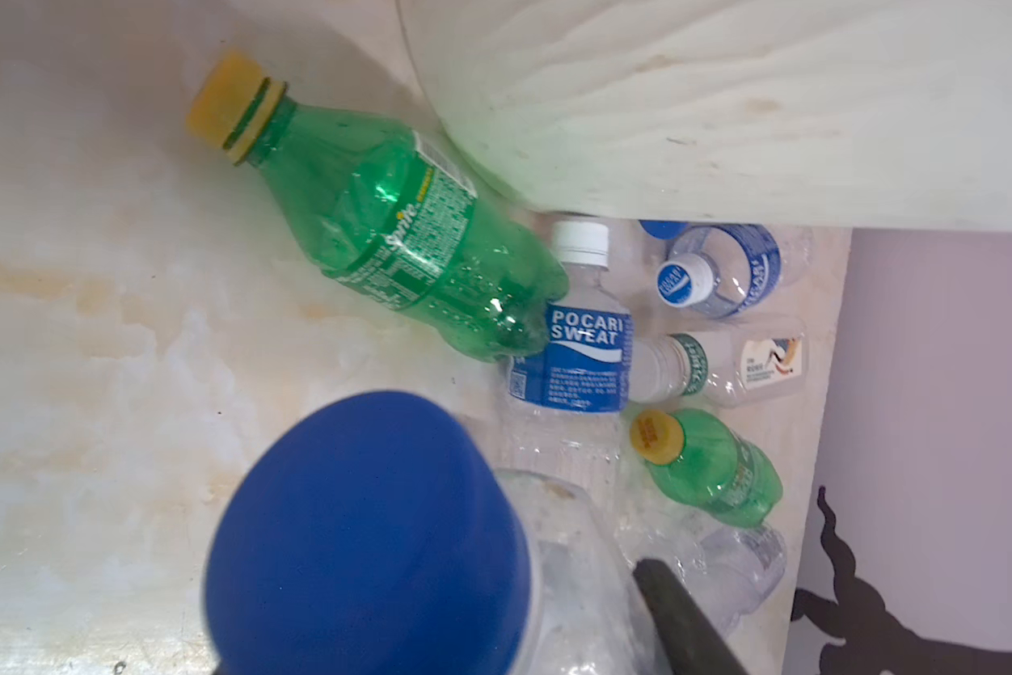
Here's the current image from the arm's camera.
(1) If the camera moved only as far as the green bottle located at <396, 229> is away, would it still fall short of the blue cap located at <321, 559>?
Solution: no
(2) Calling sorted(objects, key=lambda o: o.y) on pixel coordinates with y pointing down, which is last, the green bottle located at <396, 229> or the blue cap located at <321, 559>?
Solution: the blue cap
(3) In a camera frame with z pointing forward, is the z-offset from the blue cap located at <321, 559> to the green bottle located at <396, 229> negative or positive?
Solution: positive
